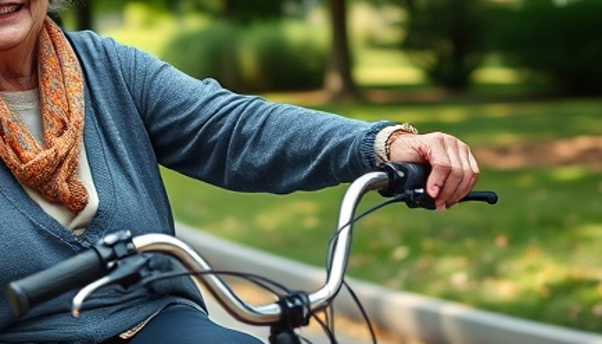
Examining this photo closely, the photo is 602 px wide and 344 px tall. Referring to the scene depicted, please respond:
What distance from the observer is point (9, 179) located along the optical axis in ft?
8.21

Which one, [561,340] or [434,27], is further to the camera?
[434,27]

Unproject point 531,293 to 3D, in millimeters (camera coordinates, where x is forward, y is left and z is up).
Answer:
(5964, -1046, -550)

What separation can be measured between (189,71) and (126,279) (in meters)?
21.0

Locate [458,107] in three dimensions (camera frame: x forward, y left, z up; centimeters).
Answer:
(1842, -223, 92)

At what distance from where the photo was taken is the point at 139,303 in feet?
8.68

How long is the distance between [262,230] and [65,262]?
622 centimetres

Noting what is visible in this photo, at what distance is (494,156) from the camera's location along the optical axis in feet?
37.6

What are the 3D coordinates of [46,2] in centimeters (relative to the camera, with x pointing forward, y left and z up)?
(269, 55, 37)

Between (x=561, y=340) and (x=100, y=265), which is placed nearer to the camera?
(x=100, y=265)

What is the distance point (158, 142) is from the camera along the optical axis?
9.41ft

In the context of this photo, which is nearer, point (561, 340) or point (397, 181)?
point (397, 181)

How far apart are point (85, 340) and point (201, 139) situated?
0.54 metres

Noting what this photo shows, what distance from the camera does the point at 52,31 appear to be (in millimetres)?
2768

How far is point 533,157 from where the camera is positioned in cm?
1119

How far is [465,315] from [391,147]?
319 centimetres

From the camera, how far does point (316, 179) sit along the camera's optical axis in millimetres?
2665

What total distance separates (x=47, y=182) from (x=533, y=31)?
681 inches

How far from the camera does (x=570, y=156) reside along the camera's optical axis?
11.1 meters

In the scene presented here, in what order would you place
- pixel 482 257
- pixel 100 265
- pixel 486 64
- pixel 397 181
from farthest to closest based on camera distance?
pixel 486 64, pixel 482 257, pixel 397 181, pixel 100 265

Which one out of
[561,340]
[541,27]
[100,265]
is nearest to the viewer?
[100,265]

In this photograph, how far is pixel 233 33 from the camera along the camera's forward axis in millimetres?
23290

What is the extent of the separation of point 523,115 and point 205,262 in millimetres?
14242
